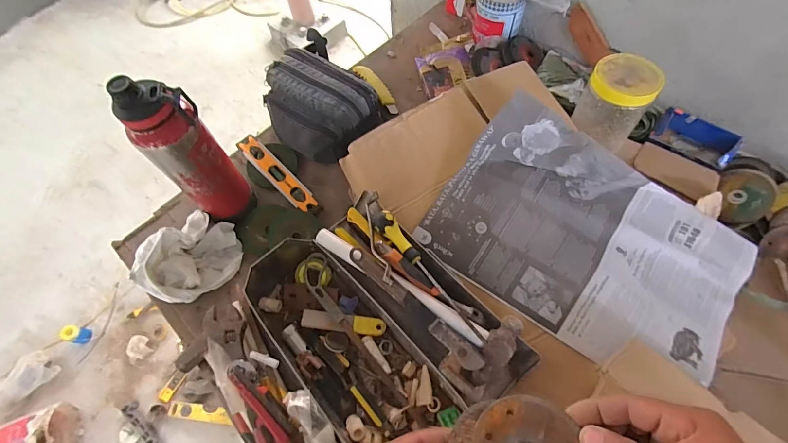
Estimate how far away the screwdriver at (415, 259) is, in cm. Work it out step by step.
Edges: (367, 212), (482, 336)
True size across the view ≈ 24.6 cm
Apparent size = √((482 − 367)² + (336 − 212)²) = 169 px
Focal length ≈ 380 px
Depth = focal length × true size / apparent size = 380 × 24.6 / 169 = 55.3 cm
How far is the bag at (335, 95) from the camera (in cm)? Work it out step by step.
Edges: (267, 66), (348, 152)
True size across the view ≈ 22.7 cm
Apparent size = √((348 − 267)² + (152 − 66)²) = 118 px
Depth = focal length × true size / apparent size = 380 × 22.7 / 118 = 73.1 cm
